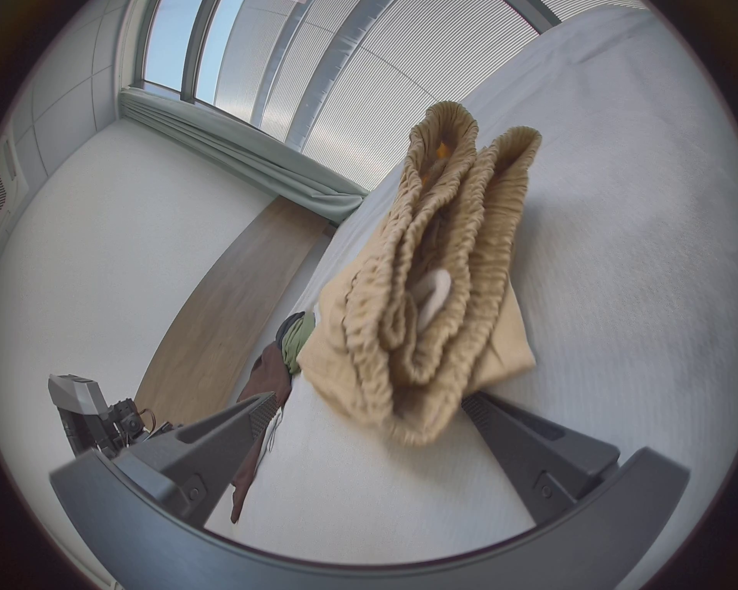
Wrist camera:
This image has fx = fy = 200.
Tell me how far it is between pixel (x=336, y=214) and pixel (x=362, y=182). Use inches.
9.8 inches

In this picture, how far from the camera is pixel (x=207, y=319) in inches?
29.8 inches

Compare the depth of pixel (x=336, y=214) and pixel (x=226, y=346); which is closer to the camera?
pixel (x=226, y=346)

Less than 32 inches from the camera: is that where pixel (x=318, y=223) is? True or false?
false

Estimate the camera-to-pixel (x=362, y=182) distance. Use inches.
43.3 inches

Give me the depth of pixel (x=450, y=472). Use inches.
2.5 inches

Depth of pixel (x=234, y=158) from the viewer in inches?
37.4 inches

